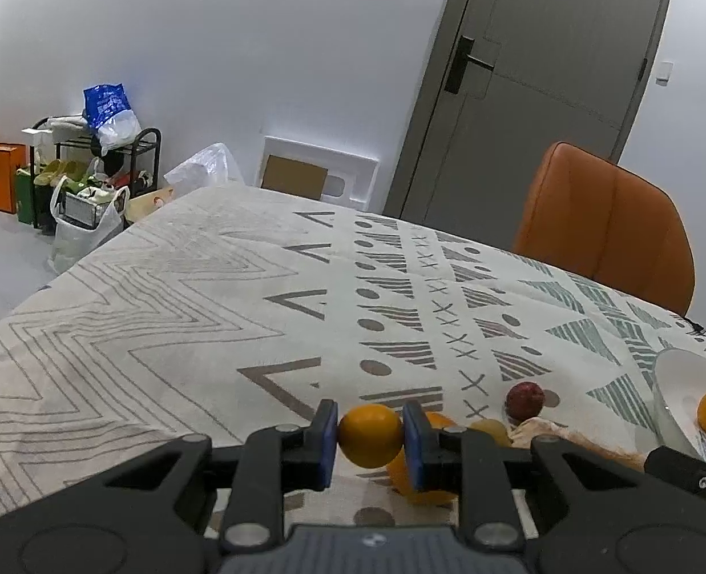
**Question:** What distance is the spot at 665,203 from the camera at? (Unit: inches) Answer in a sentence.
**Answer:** The spot at 665,203 has a depth from the camera of 28.7 in.

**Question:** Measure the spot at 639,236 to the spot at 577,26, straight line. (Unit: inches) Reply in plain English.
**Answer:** Straight-line distance, the spot at 639,236 to the spot at 577,26: 44.7 in.

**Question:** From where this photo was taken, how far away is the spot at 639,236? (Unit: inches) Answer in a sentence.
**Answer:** The spot at 639,236 lies at roughly 29.0 in from the camera.

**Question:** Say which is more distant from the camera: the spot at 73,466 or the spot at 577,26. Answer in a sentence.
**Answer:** For the spot at 73,466 versus the spot at 577,26, the deeper object is the spot at 577,26.

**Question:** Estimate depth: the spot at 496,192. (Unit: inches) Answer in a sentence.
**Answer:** Looking through the camera, the spot at 496,192 is about 65.2 in away.

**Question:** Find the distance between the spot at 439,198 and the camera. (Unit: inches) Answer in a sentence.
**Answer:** The picture puts the spot at 439,198 at a depth of 66.6 in.

